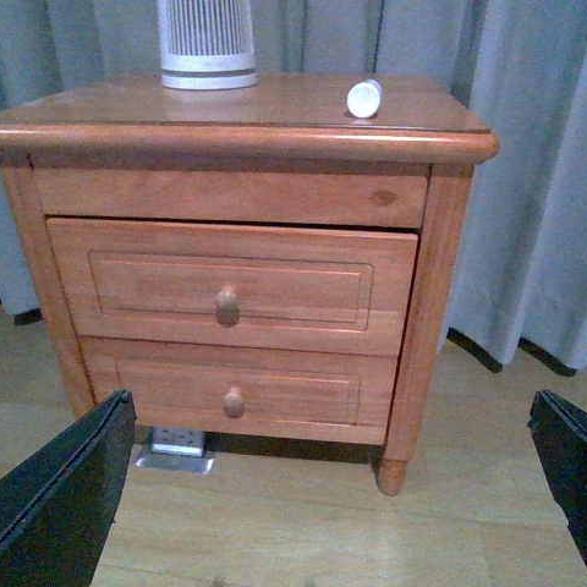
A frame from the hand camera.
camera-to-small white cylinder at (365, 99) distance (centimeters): 43
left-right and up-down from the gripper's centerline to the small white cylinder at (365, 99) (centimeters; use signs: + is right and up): 6, 1
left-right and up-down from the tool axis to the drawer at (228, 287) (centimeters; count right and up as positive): -7, -18
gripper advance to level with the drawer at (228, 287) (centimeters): 37
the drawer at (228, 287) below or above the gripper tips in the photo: above
